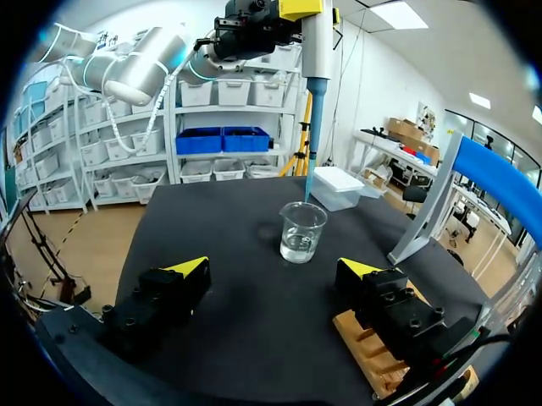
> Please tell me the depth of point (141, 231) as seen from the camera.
By my estimate, point (141, 231) is 281 millimetres from the camera.
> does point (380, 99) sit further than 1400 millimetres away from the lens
yes
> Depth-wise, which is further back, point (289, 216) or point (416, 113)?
As for point (289, 216) and point (416, 113), the farther away is point (416, 113).
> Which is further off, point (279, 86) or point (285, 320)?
Of the two, point (279, 86) and point (285, 320), the farther is point (279, 86).
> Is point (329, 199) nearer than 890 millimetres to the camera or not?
yes
